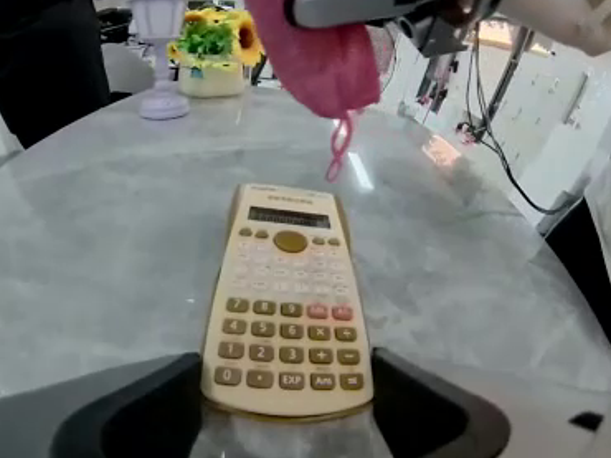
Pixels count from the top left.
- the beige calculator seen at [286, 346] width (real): 7.1 centimetres
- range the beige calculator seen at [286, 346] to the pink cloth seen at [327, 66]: 16.7 centimetres
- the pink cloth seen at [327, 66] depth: 14.7 centimetres
